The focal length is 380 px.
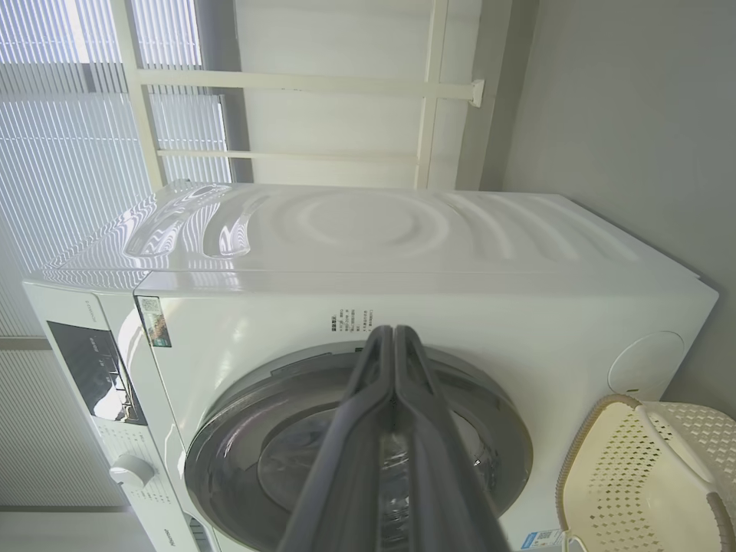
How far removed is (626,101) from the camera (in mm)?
600

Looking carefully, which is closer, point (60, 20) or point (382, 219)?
point (382, 219)

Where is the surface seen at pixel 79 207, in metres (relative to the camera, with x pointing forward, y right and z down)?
(1.109, -0.847, -0.201)

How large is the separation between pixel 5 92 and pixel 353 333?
3.958 feet

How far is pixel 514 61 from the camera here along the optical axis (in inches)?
36.58

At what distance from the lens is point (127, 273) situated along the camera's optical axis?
16.12 inches

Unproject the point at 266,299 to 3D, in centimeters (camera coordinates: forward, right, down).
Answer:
(39.7, -10.6, 2.4)

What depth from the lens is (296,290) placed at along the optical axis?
0.396 m

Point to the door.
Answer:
[498,428]

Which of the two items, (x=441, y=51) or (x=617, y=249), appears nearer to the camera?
(x=617, y=249)

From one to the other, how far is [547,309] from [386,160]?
0.735 m

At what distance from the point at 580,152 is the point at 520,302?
19.57 inches

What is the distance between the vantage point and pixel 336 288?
0.399 metres

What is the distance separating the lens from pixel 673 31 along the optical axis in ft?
1.655

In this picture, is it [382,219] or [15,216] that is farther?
[15,216]

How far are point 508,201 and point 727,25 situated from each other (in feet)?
1.150

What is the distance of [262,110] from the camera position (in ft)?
3.174

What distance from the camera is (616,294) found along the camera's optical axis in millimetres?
408
